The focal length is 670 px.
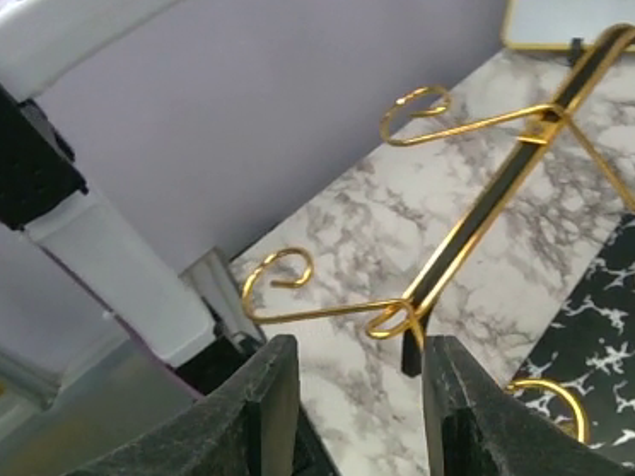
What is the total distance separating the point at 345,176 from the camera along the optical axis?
0.914 m

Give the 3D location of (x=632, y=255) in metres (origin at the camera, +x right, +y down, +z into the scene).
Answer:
(0.290, 0.015, 0.591)

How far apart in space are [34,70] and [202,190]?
1.437 feet

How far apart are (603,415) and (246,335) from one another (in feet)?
1.288

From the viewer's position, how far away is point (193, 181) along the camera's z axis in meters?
0.891

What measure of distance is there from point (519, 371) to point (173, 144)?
0.505 m

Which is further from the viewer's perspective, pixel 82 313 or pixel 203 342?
pixel 82 313

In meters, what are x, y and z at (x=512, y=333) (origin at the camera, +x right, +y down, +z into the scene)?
(0.189, 0.092, 0.631)

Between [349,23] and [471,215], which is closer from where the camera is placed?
[471,215]

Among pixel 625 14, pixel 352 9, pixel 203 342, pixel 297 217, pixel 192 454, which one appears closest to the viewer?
pixel 192 454

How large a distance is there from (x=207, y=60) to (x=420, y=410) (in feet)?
1.553

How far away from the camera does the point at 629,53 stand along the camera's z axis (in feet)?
2.559

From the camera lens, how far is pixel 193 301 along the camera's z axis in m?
0.614

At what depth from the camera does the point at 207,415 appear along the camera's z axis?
97mm

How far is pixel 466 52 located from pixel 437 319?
43.8 centimetres

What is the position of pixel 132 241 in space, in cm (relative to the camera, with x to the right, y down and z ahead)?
(-14.8, 0.3, 56.0)

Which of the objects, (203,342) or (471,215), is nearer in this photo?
(471,215)

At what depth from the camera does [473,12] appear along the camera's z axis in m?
0.915

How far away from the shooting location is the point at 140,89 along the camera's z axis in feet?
2.642

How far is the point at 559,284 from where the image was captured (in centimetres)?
63.8

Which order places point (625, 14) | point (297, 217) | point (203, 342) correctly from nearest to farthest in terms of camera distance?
point (203, 342) → point (625, 14) → point (297, 217)

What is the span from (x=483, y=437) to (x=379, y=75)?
0.863 meters

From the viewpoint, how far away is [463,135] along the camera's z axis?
841 millimetres
